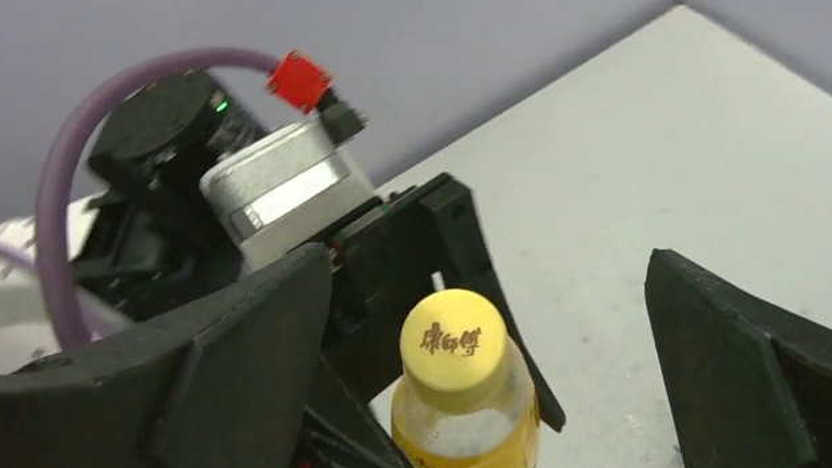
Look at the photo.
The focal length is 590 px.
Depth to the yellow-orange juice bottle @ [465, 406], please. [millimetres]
About 171 mm
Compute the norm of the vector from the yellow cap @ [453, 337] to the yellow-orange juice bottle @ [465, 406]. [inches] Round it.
About 1 in
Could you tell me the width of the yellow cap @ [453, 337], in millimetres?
About 29 mm
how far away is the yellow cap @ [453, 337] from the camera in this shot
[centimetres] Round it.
About 17 cm
